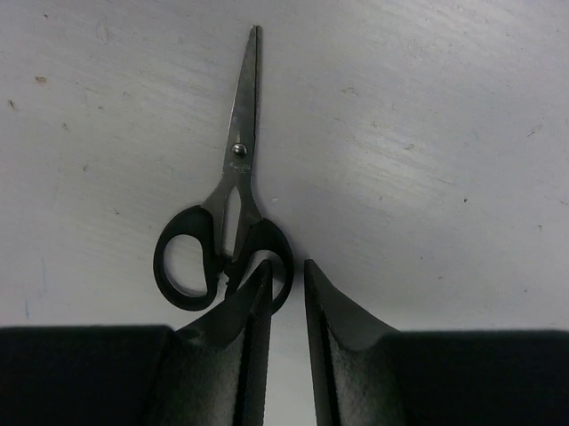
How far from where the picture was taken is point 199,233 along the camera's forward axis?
13.8 cm

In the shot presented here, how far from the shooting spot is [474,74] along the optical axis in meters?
0.109

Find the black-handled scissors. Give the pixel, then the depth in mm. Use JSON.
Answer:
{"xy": [233, 204], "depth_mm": 134}

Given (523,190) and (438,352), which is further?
(523,190)

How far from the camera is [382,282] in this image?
0.153m

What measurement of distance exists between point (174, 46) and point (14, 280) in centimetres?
13.4

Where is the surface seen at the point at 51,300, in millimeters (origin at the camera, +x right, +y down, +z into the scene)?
(-115, 39, 166)

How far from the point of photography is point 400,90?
11.2 centimetres

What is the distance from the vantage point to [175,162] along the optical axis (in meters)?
0.128

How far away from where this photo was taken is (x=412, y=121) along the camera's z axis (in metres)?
0.117

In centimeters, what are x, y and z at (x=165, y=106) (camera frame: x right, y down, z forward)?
(-4.2, -3.8, 11.7)

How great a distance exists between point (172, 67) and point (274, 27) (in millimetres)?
34

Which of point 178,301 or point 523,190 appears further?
point 178,301

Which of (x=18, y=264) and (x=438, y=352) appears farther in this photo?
(x=18, y=264)

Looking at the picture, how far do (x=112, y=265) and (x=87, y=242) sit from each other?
0.014 metres

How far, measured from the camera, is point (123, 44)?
108mm

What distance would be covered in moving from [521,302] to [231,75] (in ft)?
0.510

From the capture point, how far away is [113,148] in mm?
126
